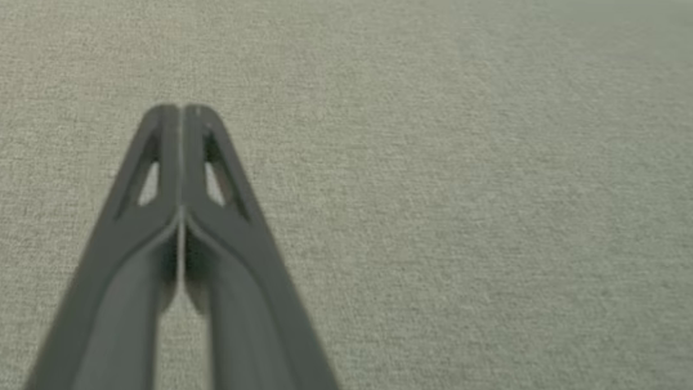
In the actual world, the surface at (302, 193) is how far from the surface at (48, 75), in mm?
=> 145
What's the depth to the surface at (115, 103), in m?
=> 0.29
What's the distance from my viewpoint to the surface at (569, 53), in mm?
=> 450
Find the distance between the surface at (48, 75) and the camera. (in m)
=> 0.30
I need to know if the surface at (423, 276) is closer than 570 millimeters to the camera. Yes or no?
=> Yes
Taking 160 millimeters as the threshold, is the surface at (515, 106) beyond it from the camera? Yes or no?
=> Yes
